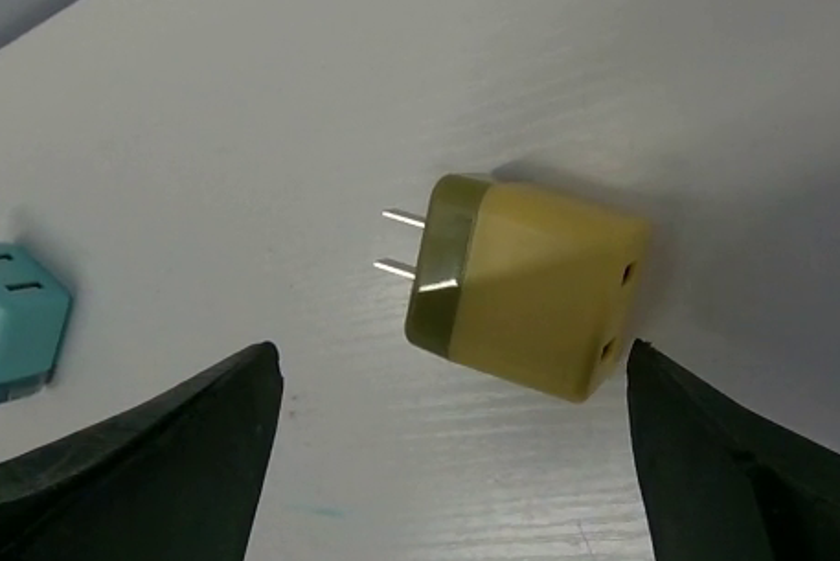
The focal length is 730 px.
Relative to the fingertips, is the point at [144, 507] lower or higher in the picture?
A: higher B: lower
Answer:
B: lower
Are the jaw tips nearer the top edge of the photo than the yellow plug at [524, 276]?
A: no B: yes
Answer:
A: no
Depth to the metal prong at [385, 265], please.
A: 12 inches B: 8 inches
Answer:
B: 8 inches
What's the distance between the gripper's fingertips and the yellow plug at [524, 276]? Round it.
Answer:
1 inch
